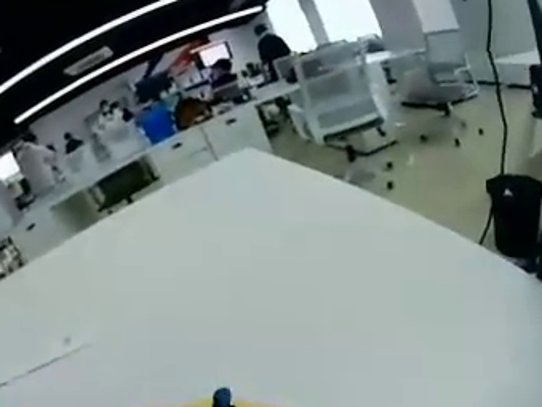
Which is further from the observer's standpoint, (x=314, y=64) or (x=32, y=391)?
(x=314, y=64)

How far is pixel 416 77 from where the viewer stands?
8.961 ft

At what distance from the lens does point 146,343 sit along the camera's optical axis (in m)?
0.340

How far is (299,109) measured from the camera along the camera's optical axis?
2050mm

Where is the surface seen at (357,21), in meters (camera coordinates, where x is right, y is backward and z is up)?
(1.617, -5.305, 3.285)

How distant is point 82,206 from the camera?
258.2 cm

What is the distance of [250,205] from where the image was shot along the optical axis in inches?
23.75

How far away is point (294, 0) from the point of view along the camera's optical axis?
610.5cm

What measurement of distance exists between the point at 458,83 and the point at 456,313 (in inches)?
111.47

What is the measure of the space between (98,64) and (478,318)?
6.871 meters

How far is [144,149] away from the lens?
219.2 centimetres

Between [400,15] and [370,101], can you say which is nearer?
[370,101]

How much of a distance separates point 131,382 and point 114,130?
7.245ft

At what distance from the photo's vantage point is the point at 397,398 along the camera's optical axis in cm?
19.5

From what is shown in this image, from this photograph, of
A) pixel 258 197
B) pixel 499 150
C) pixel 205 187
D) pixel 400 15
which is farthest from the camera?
pixel 400 15

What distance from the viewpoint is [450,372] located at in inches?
7.73

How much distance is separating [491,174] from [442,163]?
1.376ft

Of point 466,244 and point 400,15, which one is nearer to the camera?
point 466,244

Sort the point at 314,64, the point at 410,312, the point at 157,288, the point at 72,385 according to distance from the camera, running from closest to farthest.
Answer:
1. the point at 410,312
2. the point at 72,385
3. the point at 157,288
4. the point at 314,64

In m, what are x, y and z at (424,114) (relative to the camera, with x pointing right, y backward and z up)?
(1.716, -3.420, 1.037)

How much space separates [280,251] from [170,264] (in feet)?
0.609

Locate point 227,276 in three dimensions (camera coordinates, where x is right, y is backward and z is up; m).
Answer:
(-0.053, -0.412, -0.091)

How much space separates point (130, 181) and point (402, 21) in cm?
353.2
